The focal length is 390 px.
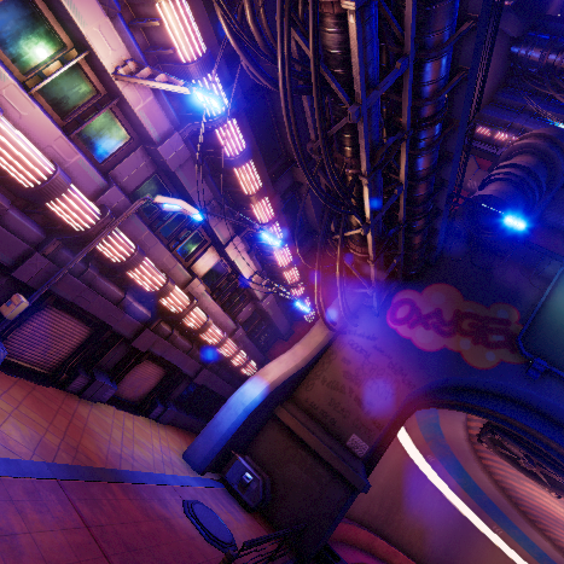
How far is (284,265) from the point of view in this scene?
59.4ft

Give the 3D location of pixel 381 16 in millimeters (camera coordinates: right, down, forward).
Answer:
(2942, -7865, 10976)

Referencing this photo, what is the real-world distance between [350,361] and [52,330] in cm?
1348

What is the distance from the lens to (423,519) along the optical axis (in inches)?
1419

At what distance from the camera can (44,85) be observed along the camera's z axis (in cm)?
823

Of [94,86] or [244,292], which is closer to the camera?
[94,86]

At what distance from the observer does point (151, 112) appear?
10069 millimetres

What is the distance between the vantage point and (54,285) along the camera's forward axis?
10.7 m

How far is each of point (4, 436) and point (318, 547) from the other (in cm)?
1409

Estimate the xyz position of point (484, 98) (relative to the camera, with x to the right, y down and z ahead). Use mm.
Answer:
(20846, -18860, 37753)

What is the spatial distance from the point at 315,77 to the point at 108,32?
15.1ft

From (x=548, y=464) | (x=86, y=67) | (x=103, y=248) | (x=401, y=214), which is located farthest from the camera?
(x=548, y=464)

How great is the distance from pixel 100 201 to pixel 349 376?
1436 cm

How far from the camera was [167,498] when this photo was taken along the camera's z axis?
11.8 m

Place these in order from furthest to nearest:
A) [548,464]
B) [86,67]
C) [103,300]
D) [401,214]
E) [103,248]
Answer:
[548,464]
[401,214]
[103,300]
[103,248]
[86,67]

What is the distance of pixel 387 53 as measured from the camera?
11880 mm

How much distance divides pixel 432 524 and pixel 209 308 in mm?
34930

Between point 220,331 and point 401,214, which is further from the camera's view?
point 220,331

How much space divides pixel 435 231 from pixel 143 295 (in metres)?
13.6

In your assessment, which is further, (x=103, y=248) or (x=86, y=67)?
(x=103, y=248)

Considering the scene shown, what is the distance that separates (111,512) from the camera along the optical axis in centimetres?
899

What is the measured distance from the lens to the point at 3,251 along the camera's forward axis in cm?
930

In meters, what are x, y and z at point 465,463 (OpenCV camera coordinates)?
(16.17, 15.82, 33.58)
